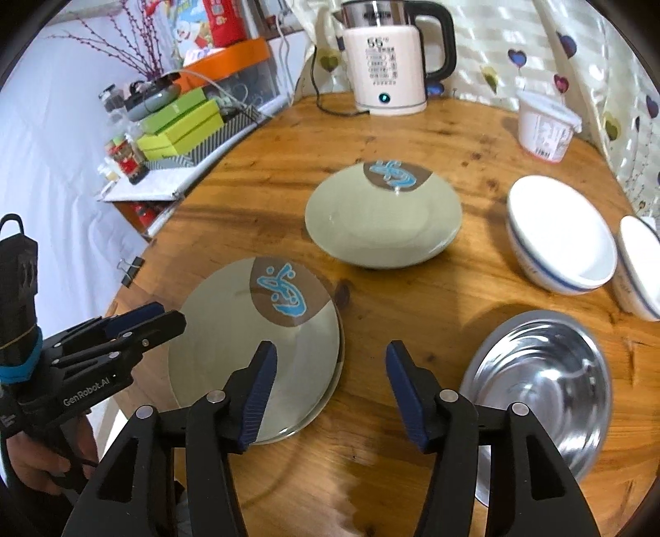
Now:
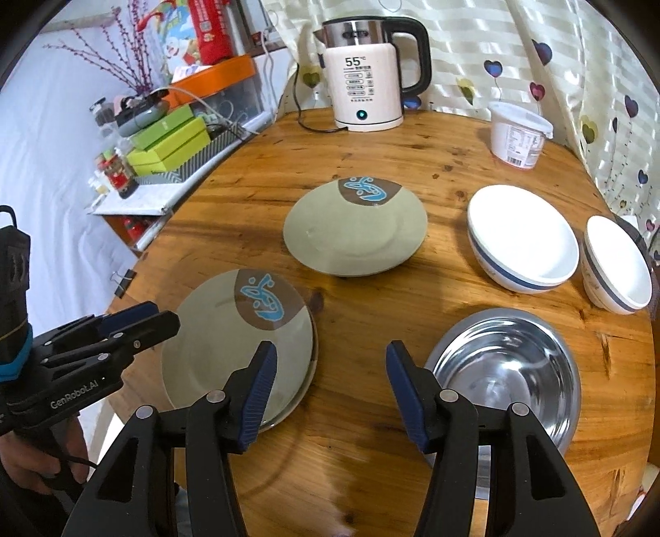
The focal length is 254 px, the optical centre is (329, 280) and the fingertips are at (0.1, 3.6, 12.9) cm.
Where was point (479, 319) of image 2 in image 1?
[519, 321]
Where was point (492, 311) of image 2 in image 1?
[532, 313]
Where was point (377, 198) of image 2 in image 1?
[406, 184]
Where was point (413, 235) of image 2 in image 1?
[447, 225]
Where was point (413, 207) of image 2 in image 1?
[446, 195]
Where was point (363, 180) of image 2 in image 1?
[390, 164]
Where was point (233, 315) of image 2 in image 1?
[248, 309]
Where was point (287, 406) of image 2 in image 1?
[312, 411]
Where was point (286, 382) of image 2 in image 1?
[307, 386]
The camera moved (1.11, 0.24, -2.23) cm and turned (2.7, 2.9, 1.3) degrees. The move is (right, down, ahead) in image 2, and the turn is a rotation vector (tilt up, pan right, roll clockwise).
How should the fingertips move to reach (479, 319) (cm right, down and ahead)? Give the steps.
Match in image 1: (519, 321)
Lens distortion: too large to triangulate
Estimated depth ≈ 14.8 cm
Right of the camera ≈ 10.1 cm
Down from the camera ≈ 2.6 cm
From the fingertips = (right, down, depth) - fingertips = (10.1, 2.6, 14.8) - (0.1, 3.6, 12.9) = (10.0, -1.0, 1.9) cm
Is that point where the fingertips would close? no
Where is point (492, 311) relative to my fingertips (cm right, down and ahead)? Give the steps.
Match in image 1: (532, 313)
Lens distortion: too large to triangulate
Estimated depth ≈ 14.9 cm
Right of the camera ≈ 11.3 cm
Down from the camera ≈ 2.1 cm
From the fingertips = (right, down, depth) - fingertips = (11.3, 2.1, 14.9) - (0.1, 3.6, 12.9) = (11.2, -1.5, 2.0) cm
Is that point where the fingertips would close? no
